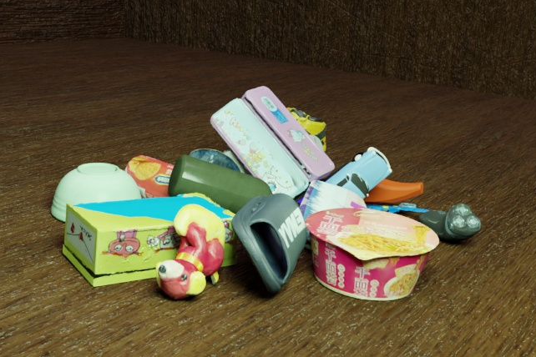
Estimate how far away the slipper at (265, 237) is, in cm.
103.9
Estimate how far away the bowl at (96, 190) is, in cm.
123.9
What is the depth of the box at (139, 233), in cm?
106.1
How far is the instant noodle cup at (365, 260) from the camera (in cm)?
104.5
